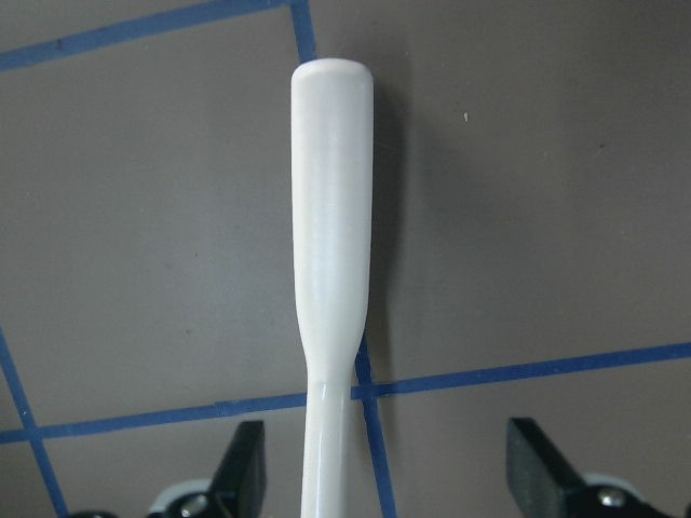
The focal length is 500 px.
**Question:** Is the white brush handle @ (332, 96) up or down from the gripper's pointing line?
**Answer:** up

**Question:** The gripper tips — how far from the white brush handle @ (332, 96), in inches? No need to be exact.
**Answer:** roughly 6 inches

